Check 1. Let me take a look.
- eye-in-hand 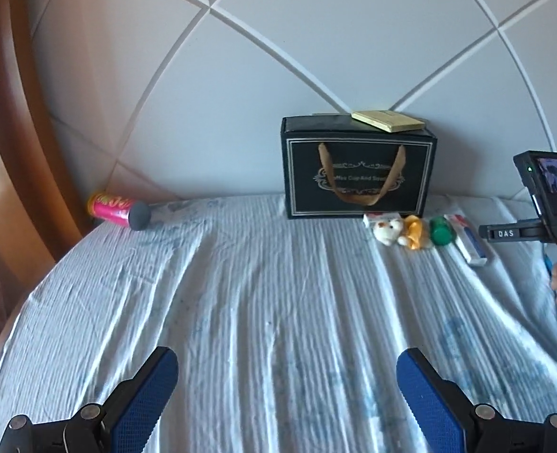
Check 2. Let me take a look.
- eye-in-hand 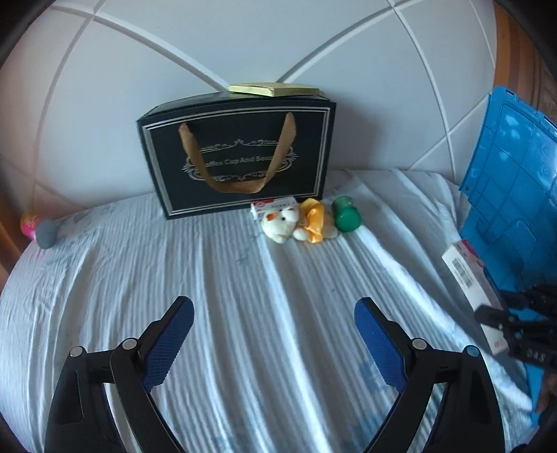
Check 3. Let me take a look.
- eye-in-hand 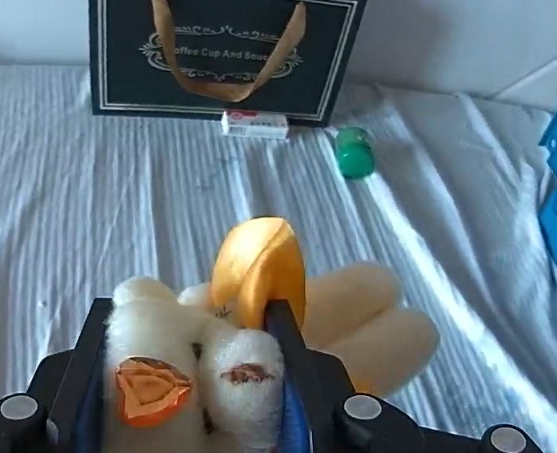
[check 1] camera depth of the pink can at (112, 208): 60.4 cm
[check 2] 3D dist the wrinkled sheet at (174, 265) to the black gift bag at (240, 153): 18.3 cm
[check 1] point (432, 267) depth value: 44.8 cm
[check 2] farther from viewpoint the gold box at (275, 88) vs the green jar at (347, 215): the green jar
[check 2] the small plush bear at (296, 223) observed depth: 29.6 cm
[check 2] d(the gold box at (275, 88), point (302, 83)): 15.6 cm
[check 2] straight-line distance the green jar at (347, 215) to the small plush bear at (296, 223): 7.9 cm
